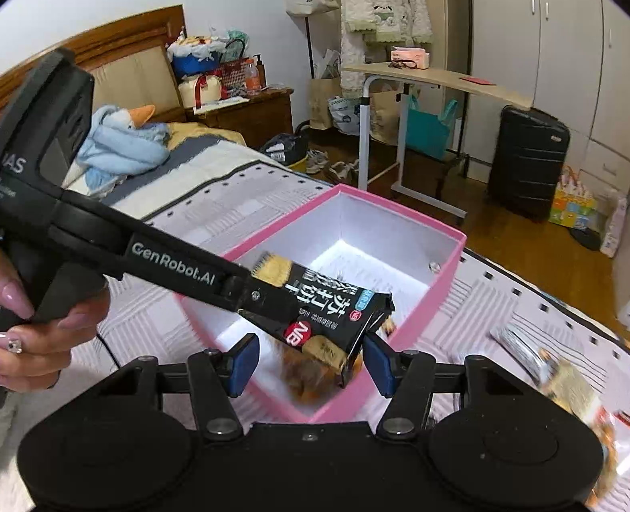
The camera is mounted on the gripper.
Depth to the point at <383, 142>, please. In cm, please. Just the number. 146.3
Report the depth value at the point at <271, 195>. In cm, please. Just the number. 63.1
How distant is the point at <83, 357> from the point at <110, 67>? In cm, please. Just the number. 114.8
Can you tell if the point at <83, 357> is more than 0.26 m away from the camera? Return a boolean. true
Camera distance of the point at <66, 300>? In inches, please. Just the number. 4.4
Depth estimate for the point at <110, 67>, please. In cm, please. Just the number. 81.5
